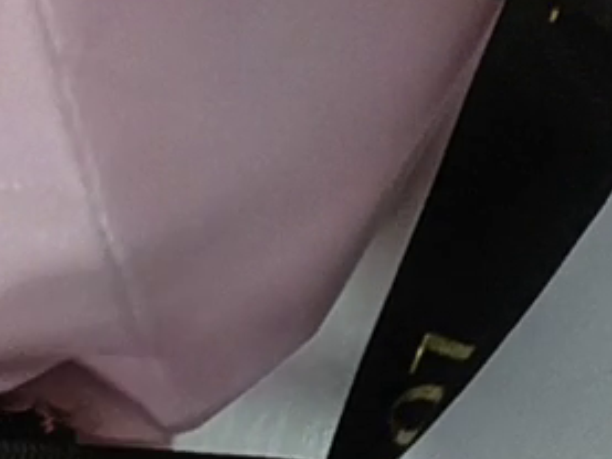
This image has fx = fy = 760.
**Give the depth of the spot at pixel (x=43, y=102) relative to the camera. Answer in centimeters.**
6.8 cm

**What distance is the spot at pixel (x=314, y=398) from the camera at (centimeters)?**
14.5 cm

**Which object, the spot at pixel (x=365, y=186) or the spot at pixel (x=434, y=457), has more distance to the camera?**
The spot at pixel (x=434, y=457)

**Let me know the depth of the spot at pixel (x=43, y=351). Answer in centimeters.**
8.7 cm

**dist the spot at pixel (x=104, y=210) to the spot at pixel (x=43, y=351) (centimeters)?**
2.3 cm

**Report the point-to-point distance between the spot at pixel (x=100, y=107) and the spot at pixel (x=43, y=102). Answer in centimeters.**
0.6 cm

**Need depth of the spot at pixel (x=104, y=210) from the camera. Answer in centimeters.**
7.5 cm

